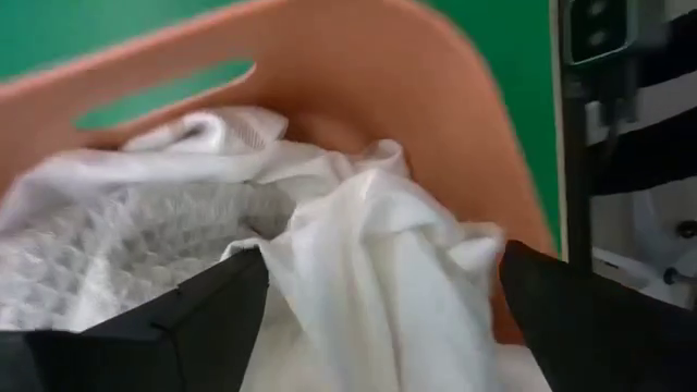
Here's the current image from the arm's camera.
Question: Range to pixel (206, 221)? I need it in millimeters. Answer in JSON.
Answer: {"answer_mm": 148}

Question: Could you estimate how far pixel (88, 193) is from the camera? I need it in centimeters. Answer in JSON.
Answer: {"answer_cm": 13.6}

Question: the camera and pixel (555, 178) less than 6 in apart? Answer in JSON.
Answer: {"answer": false}

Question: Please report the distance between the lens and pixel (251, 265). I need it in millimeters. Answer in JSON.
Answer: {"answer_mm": 88}

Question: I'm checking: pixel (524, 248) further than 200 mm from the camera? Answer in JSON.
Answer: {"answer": false}

